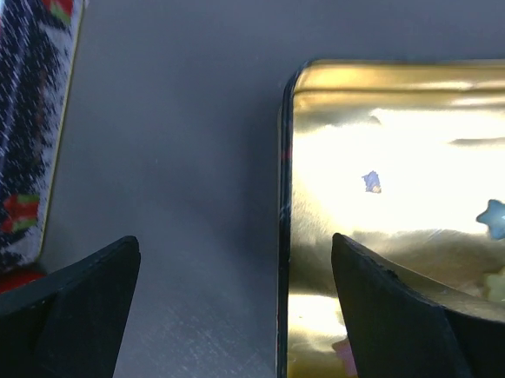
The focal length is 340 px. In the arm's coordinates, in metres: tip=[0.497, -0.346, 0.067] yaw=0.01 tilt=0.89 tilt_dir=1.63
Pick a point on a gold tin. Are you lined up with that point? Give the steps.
Gold tin: at (422, 126)
Where the gripper would land if lowered vertically: (239, 235)
Gap right in the image: about 0.097 m
Gap up in the image: about 0.058 m
Image right, in the arm's axes = (cos(yaw), sin(yaw)) = (cos(0.01), sin(0.01)) = (1.000, 0.010)
Image up, in the arm's axes = (-sin(yaw), cos(yaw)) = (-0.010, 1.000)
Move = gap right * image right + gap up * image up = 0.097 * (1.000, 0.010) + 0.058 * (-0.010, 1.000) = (0.096, 0.059) m
New position = tip + move = (0.497, -0.346) + (0.096, 0.059) = (0.593, -0.287) m
Distance to move = sqrt(0.096^2 + 0.059^2) = 0.113 m
Lined up (within 0.02 m)? 0.113 >= 0.02, so no
